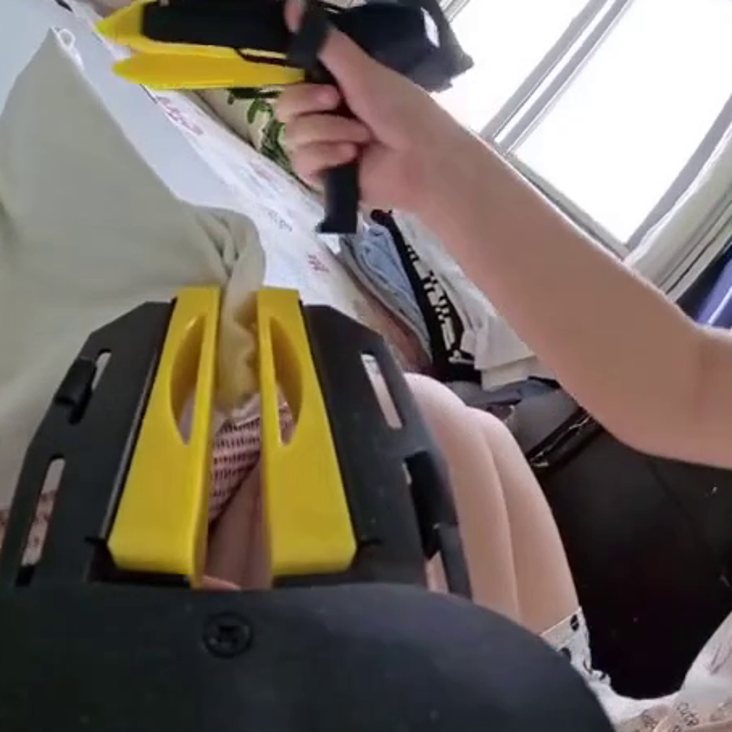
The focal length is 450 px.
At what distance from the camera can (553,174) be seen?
2.780m

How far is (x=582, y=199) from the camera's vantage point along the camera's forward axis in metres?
2.705

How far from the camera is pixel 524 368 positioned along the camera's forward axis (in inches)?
50.16

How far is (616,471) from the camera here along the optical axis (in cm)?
122.8

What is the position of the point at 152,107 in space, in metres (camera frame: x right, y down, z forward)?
(-0.614, -0.769, 1.102)

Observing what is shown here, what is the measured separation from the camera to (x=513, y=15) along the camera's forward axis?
280.7 centimetres

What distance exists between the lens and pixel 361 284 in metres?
1.435

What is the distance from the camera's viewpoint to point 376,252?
1.415m

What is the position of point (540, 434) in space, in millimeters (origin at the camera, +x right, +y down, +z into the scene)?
(570, 230, 1467)

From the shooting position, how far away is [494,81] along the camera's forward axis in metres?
2.909

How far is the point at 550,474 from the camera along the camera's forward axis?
137.2 cm

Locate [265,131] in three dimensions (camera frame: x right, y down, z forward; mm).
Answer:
(-496, -1238, 2160)
